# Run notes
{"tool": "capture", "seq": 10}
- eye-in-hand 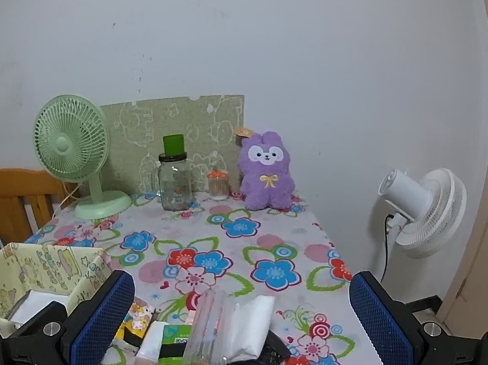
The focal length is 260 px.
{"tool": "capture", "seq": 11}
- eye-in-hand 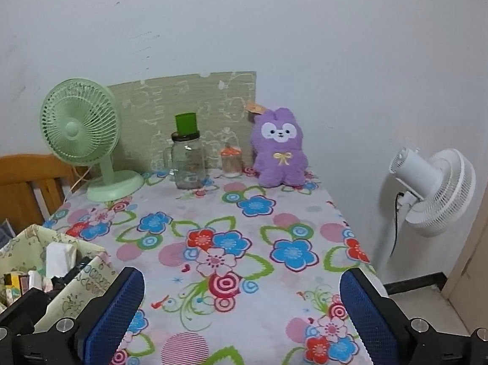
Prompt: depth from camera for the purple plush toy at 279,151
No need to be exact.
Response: 63 cm

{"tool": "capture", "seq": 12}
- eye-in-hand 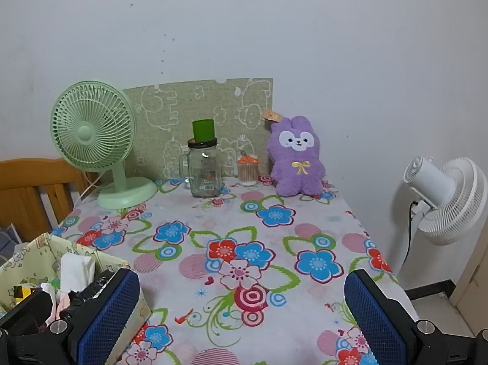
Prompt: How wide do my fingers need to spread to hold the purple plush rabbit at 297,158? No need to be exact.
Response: 12 cm

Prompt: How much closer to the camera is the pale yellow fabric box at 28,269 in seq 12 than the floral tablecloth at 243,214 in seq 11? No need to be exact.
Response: 25 cm

